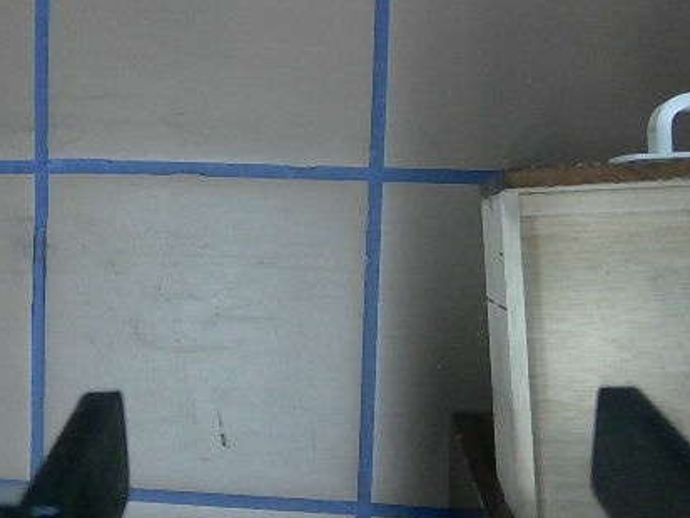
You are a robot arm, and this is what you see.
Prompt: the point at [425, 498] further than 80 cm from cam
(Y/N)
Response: N.

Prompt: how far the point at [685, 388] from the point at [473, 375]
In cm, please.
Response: ~15.8 cm.

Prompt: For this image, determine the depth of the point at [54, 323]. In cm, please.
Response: ~55.7 cm.

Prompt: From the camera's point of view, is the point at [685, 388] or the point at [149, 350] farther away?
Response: The point at [149, 350].

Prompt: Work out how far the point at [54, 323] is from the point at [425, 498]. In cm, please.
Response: ~29.1 cm.

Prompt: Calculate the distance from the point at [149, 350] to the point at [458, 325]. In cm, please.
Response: ~21.9 cm.

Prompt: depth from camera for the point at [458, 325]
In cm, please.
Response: ~54.7 cm.

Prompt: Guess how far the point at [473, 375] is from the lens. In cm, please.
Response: ~55.0 cm.

